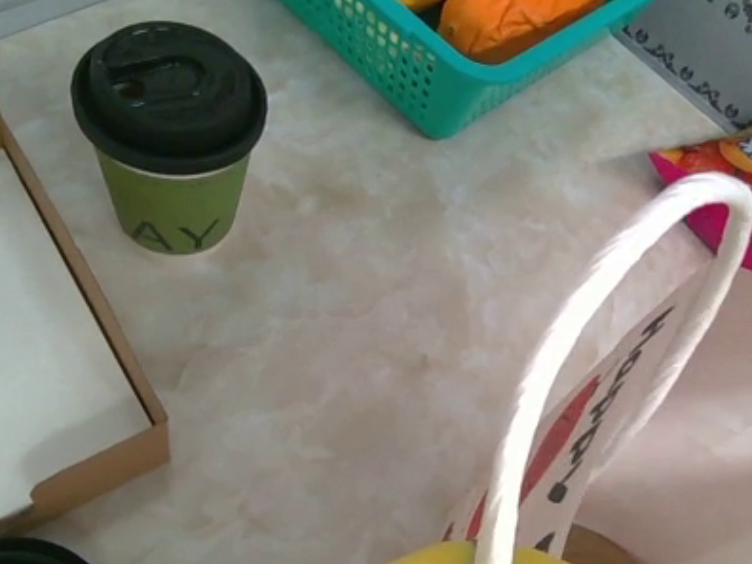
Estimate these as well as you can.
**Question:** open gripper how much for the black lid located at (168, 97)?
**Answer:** about 86 millimetres

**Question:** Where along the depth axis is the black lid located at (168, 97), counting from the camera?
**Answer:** about 346 millimetres

